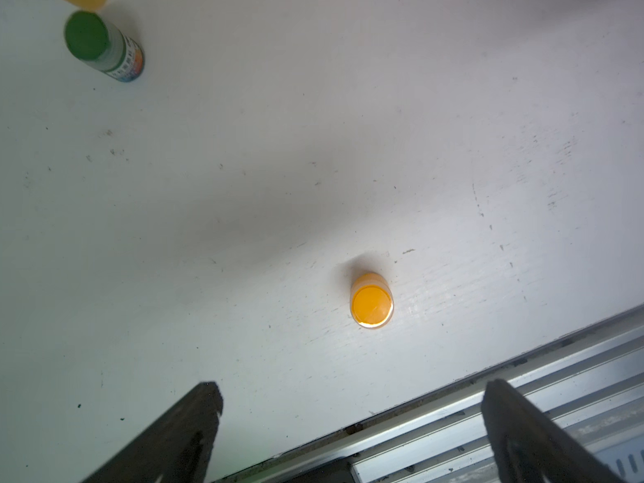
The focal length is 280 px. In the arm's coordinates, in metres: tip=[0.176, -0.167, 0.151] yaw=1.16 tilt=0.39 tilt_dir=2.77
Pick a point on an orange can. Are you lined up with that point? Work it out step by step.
Orange can: at (370, 300)
Going straight down, the gripper lands at: (355, 297)
Gap right in the picture ≈ 0.011 m
Gap up in the picture ≈ -0.002 m
Picture right, in the arm's axes = (cos(yaw), sin(yaw)) = (cos(1.16), sin(1.16)) = (0.399, 0.917)
Picture up, in the arm's axes = (-sin(yaw), cos(yaw)) = (-0.917, 0.399)
Move = gap right * picture right + gap up * picture up = 0.011 * (0.399, 0.917) + (-0.002) * (-0.917, 0.399) = (0.006, 0.009) m
Goal = tip + move = (0.176, -0.167) + (0.006, 0.009) = (0.182, -0.158) m
Length of the move = sqrt(0.006^2 + 0.009^2) = 0.011 m
Lined up (within 0.02 m)? 0.011 < 0.02, so yes
